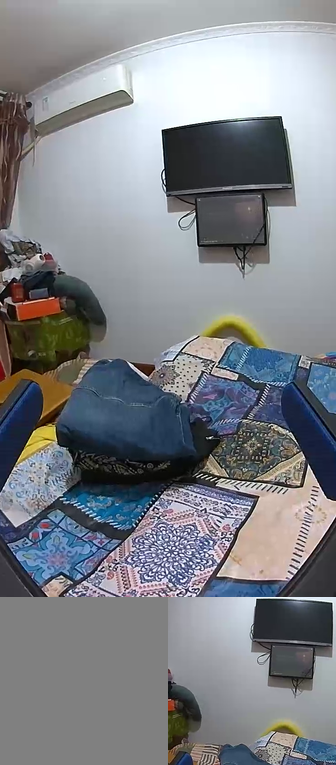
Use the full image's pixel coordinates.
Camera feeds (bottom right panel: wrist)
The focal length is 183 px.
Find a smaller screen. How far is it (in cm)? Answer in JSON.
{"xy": [292, 661], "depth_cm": 157.5}
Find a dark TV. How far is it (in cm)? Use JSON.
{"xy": [292, 622], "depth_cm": 154.6}
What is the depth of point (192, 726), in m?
1.839
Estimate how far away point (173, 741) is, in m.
1.491
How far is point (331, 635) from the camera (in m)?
1.521
